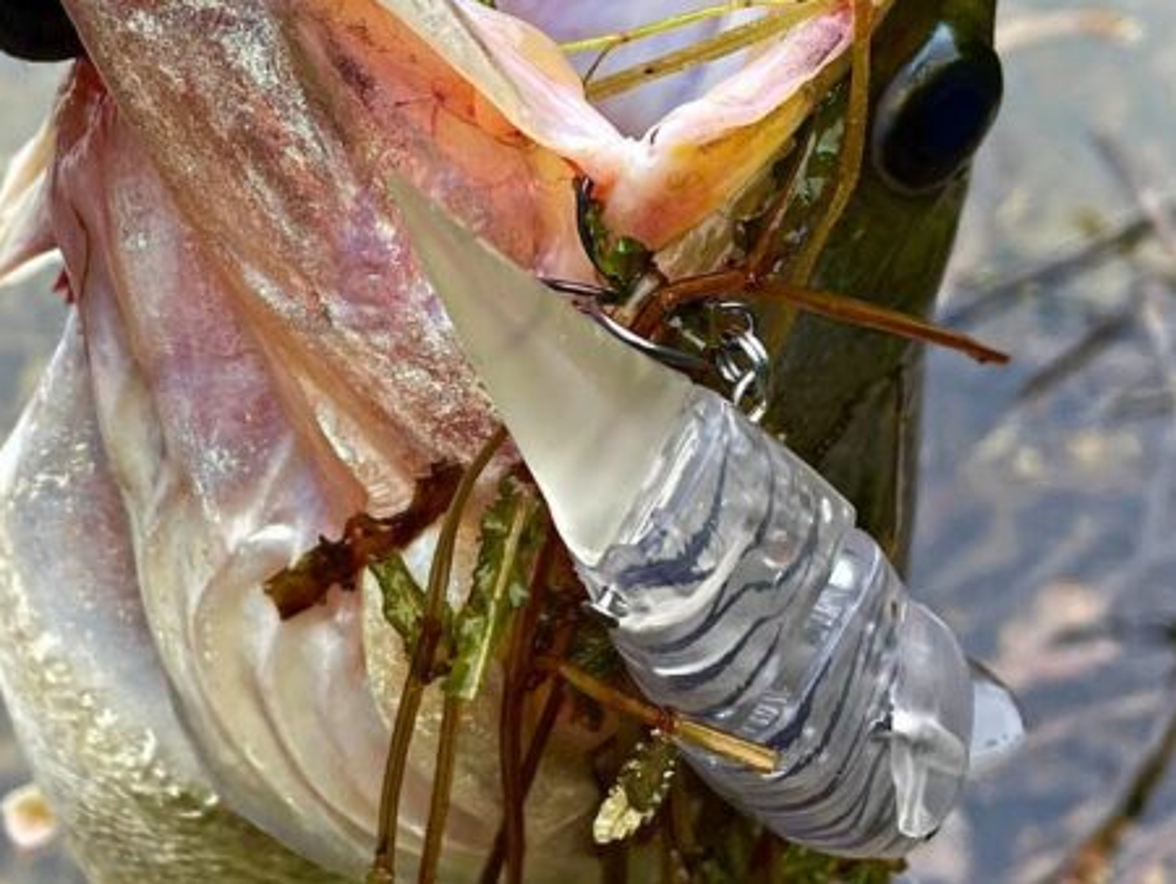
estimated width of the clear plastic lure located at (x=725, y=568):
1.0 inches
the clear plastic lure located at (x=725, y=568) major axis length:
3.0 inches
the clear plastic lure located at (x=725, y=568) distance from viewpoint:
9.5 inches
